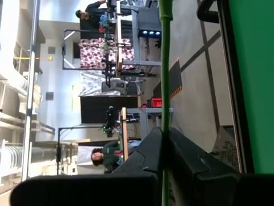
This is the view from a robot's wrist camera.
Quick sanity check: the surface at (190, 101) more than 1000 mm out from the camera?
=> yes
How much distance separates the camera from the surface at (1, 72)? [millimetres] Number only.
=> 3061
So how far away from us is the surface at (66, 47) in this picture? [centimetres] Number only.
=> 416.0
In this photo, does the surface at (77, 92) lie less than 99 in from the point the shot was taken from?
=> no
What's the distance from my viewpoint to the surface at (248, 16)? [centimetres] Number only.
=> 37.9
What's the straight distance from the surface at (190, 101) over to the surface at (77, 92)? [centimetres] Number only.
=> 293.9
